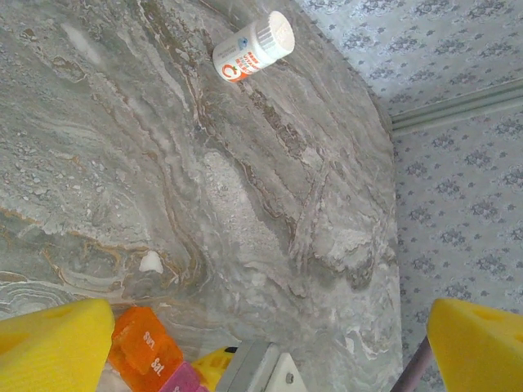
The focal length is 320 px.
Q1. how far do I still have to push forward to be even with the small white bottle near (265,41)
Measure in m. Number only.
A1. 0.268

